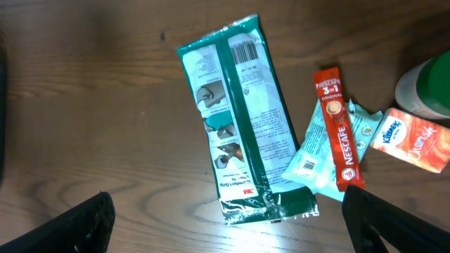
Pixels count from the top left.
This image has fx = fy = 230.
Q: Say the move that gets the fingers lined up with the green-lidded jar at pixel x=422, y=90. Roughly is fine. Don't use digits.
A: Twenty centimetres to the right, one centimetre up.
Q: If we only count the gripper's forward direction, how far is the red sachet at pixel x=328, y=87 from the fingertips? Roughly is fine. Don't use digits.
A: Twenty-one centimetres.
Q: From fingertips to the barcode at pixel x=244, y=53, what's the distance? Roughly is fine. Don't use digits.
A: Twenty-eight centimetres.
